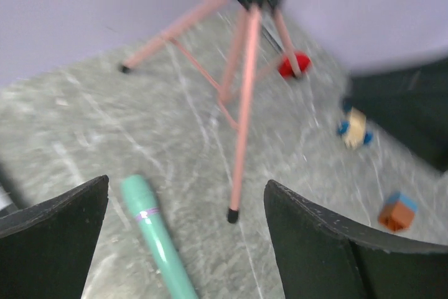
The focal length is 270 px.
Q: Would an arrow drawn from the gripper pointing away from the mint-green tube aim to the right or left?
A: Right
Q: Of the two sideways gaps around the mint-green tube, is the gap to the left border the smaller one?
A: Yes
